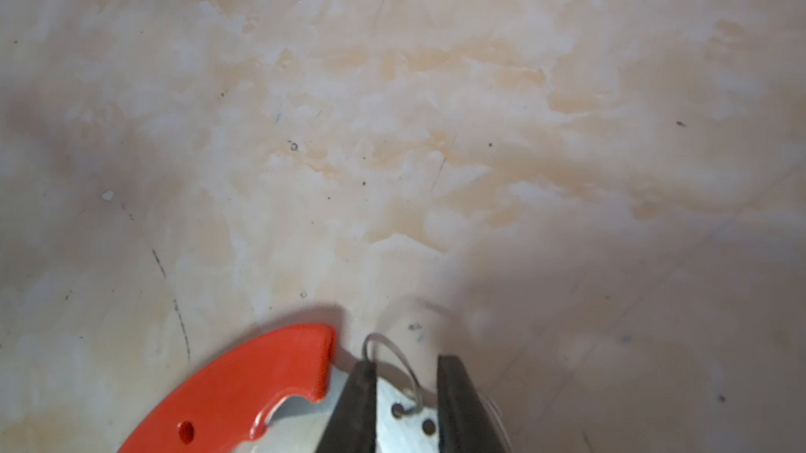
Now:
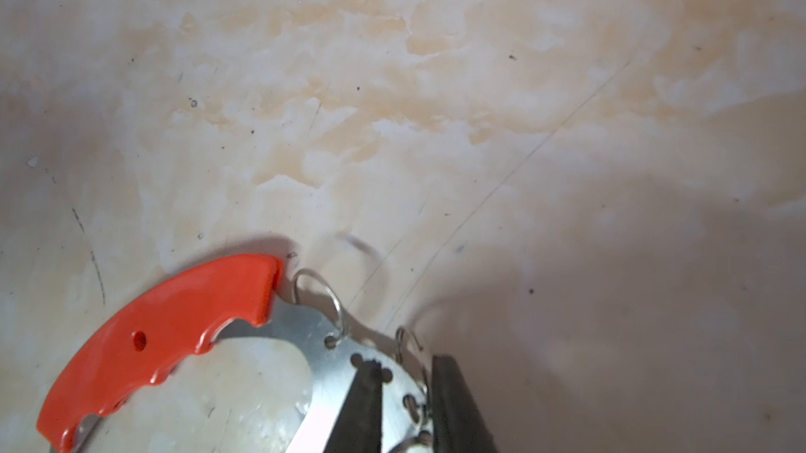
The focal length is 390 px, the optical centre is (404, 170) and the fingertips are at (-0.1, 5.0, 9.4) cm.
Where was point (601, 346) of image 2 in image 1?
out of view
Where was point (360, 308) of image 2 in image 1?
[501, 398]
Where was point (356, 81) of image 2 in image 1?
[487, 137]
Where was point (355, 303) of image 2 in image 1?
[495, 391]
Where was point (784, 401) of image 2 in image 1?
out of view
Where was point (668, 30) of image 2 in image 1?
out of view
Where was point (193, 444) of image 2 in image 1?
out of view
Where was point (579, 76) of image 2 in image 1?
[767, 151]
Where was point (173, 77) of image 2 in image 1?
[270, 116]
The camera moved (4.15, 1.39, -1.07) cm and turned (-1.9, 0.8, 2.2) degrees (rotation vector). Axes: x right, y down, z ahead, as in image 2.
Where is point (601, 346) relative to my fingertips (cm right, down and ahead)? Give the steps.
Match in image 1: out of view, so can't triangulate
Depth ≈ 9.8 cm
Right of the camera ≈ 5.0 cm
Down from the camera ≈ 4.2 cm
From the fingertips = (right, down, depth) - fingertips = (5.0, 4.2, 9.8) - (-0.1, 5.0, 9.4) = (5.1, -0.8, 0.4) cm
Between the fingers? no
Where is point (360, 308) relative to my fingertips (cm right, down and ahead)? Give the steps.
Match in image 1: (501, 398)
Lens distortion: small
Without the rotation = (501, 398) rotated by (1.9, -0.8, -2.2) degrees = (502, 377)
Parallax in x = 502 - 360 = 142 px
Pixels from centre = 502 - 404 = 98 px
Depth = (focal length × move right - pixels from centre × move ahead) / parallax = (390 × 4.15 - 98 × (-1.07)) / 142 = (1618.5 - (-104.86)) / 142 = 1723.36 / 142 = 12.1 cm
Right of the camera ≈ -1.4 cm
Down from the camera ≈ 4.0 cm
From the fingertips = (right, down, depth) - fingertips = (-1.4, 4.0, 12.1) - (-0.1, 5.0, 9.4) = (-1.3, -1.0, 2.7) cm
Between the fingers? no
